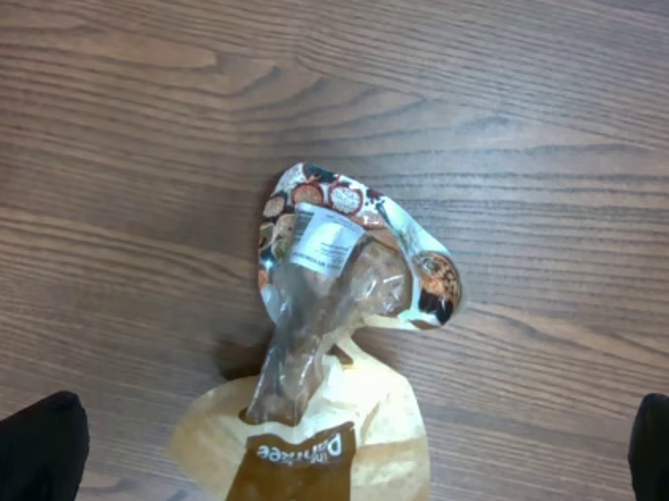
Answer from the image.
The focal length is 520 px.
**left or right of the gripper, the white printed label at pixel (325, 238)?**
left

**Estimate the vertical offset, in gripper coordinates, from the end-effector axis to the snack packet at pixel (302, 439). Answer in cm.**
15.6 cm down

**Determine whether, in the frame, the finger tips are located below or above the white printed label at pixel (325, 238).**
below

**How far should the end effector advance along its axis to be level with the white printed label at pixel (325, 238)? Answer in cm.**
roughly 19.1 cm

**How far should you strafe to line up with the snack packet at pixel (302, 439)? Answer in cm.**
2.7 cm to the left

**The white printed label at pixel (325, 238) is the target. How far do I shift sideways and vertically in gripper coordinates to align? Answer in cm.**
1.4 cm to the left, then 5.4 cm down

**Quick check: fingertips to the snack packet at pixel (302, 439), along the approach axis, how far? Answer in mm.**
roughly 140 mm

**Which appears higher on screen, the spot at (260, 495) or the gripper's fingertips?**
the gripper's fingertips

